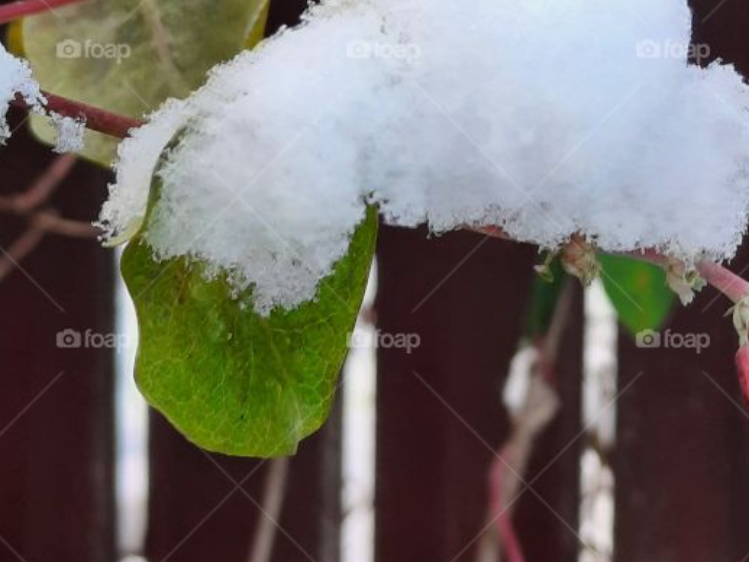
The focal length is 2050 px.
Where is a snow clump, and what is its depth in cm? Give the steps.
Position in the image: (470, 94)
Opposite edges: (113, 189), (736, 71)
Apparent size = √((736 − 113)² + (189 − 71)²) = 634 px
Physical size ≈ 8.4 cm
Distance from the camera = focal length × physical size / apparent size = 2050 × 8.4 / 634 = 27.2 cm
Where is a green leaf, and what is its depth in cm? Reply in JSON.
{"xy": [152, 10], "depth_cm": 36.1}
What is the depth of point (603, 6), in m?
0.277
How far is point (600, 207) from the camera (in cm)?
26.9
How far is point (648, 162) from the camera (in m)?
0.275
